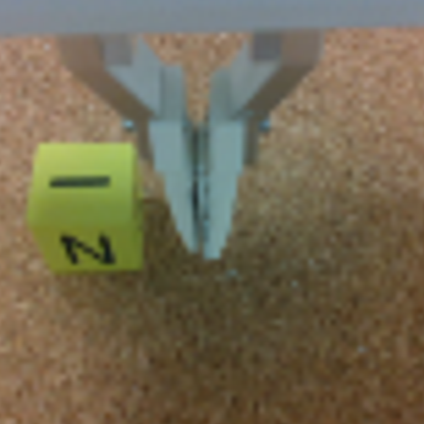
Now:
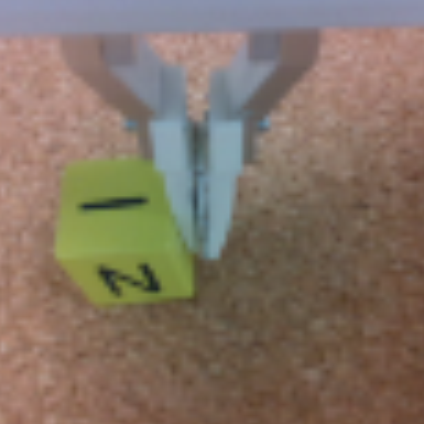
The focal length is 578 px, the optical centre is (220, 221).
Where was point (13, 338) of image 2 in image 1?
out of view
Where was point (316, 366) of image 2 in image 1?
[32, 295]
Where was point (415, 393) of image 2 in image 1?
[109, 308]
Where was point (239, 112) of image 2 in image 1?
moved
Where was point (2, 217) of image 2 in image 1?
out of view
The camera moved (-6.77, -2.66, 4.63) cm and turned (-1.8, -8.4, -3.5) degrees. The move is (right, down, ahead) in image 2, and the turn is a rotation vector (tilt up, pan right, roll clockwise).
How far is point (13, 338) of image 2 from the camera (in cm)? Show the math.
Same point in image 1: out of view, so can't triangulate
Depth by eye ~ 18.8 cm
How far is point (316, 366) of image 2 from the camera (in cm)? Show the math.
Same point in image 1: (32, 295)
Lens distortion: small
With the camera's turn undone = (32, 295) rotated by (1.8, 8.4, 3.5) degrees = (119, 266)
Disparity in x = 119 - 316 = -197 px
Pixels from centre = 119 - 220 = -101 px
Depth = (focal length * move right - pixels from centre * move ahead) / disparity = (578 * (-6.77) - (-101) * 4.63) / (-197) = (-3913.06 - (-467.63)) / (-197) = -3445.43 / (-197) = 17.5 cm
